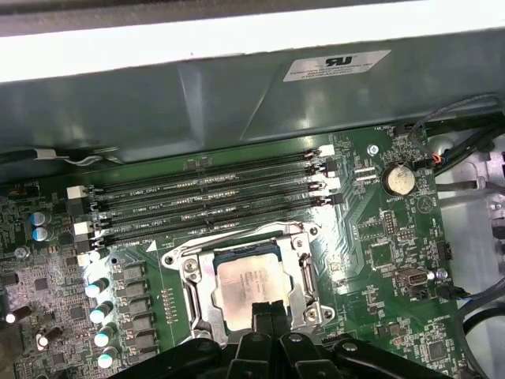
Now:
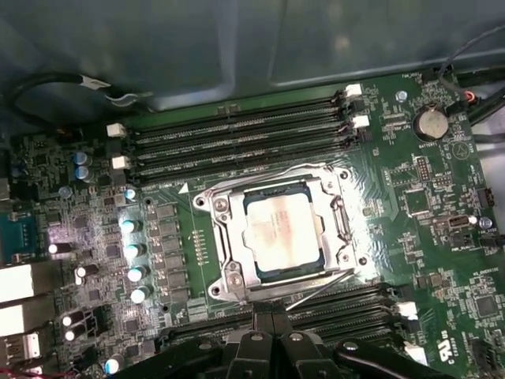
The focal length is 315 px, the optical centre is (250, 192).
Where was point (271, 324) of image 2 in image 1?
on the gripper
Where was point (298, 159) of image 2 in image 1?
[269, 215]
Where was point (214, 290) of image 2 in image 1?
hidden
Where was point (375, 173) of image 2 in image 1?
[343, 228]
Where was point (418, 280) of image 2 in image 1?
[378, 330]
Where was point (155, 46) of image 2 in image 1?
[118, 128]
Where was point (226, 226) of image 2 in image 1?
[196, 285]
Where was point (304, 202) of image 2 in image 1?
[274, 262]
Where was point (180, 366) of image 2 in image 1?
on the gripper
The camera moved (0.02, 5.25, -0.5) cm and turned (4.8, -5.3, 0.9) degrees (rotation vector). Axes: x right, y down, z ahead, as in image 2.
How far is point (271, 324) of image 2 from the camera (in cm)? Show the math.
In image 1: it moves with the camera, so can't triangulate
Estimated depth ≈ 13.1 cm
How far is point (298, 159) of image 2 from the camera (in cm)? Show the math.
In image 1: (269, 215)
Lens distortion: small
Without the rotation = (269, 215) rotated by (-4.8, 5.3, -0.9) degrees = (299, 242)
Shift in y = 242 - 159 = 83 px
Pixels from centre = 242 - 192 = 50 px
Depth = (focal length × move down - pixels from centre × move ahead) / shift = (315 × 5.25 - 50 × (-0.5)) / 83 = (1653.75 - (-25)) / 83 = 1678.75 / 83 = 20.2 cm
